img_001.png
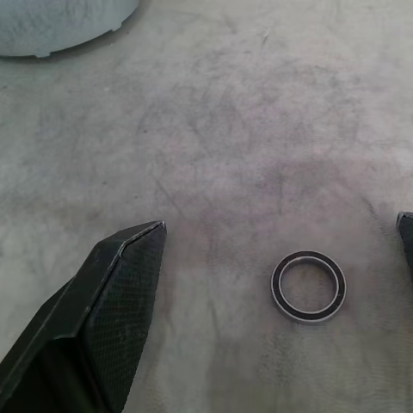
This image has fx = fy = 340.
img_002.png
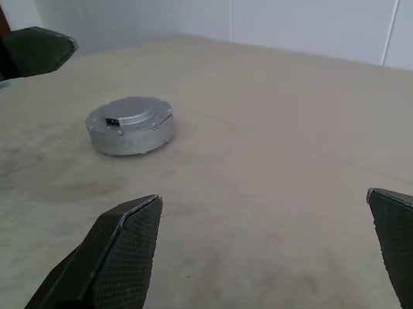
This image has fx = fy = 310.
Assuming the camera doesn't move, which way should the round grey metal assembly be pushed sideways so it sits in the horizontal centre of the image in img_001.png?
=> left
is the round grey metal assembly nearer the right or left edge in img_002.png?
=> left
